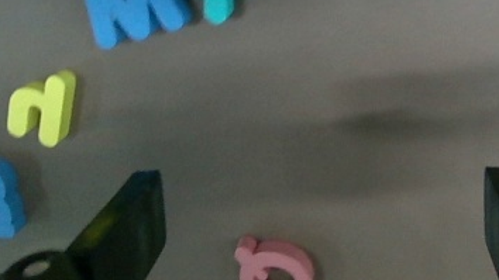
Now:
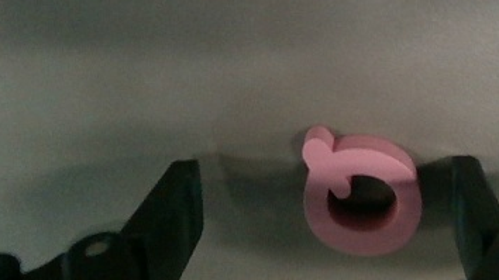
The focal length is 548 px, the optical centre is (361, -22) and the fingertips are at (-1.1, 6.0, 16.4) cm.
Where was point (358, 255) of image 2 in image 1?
out of view
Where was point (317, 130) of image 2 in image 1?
[245, 238]
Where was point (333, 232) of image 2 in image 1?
out of view
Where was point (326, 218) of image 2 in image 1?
out of view
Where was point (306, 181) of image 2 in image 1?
[239, 272]
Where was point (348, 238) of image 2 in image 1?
out of view
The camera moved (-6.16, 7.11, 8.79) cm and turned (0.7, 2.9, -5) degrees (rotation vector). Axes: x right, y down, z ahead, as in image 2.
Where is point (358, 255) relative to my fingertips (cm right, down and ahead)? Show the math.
Match in image 1: out of view, so can't triangulate
Depth ≈ 14.5 cm
Right of the camera = (x − centre x) × depth / focal length = (358 − 361) × 14.5 / 548 = -0.1 cm
Down from the camera = (y − centre y) × depth / focal length = (255 − (-22)) × 14.5 / 548 = 7.3 cm
From the fingertips = (right, down, depth) − fingertips = (-0.1, 7.3, 14.5) − (-1.1, 6.0, 16.4) = (1.0, 1.3, -1.9) cm
Would closing now pinch that exact spot? maybe
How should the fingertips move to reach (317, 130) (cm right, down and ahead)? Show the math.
Match in image 1: (245, 238)
Lens distortion: small
With the camera's turn undone = (245, 238) rotated by (-0.7, -2.9, 5) degrees = (192, 237)
Disparity in x = 192 − 317 = -125 px
Pixels from centre = 192 − 361 = -169 px
Depth = (focal length × move right − pixels from centre × move ahead) / disparity = (548 × (-6.16) − (-169) × 8.79) / (-125) = (-3375.68 − (-1485.51)) / (-125) = -1890.17 / (-125) = 15.1 cm
Right of the camera = (x − centre x) × depth / focal length = (317 − 361) × 15.1 / 548 = -1.2 cm
Down from the camera = (y − centre y) × depth / focal length = (130 − (-22)) × 15.1 / 548 = 4.2 cm
From the fingertips = (right, down, depth) − fingertips = (-1.2, 4.2, 15.1) − (-1.1, 6.0, 16.4) = (-0.1, -1.8, -1.3) cm
Would closing now pinch that exact spot? no
